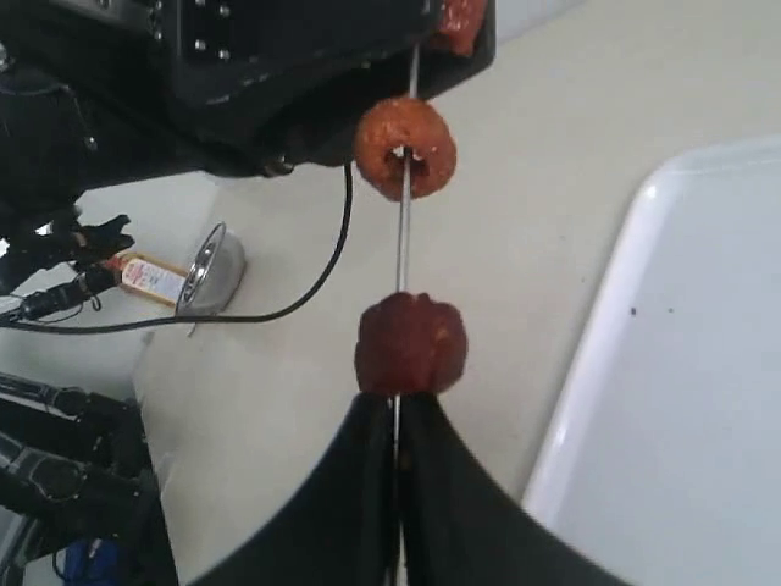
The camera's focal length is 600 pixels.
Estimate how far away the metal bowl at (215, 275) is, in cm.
127.4
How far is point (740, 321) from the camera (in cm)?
28.2
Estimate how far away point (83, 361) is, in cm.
210.6
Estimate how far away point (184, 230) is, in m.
2.145
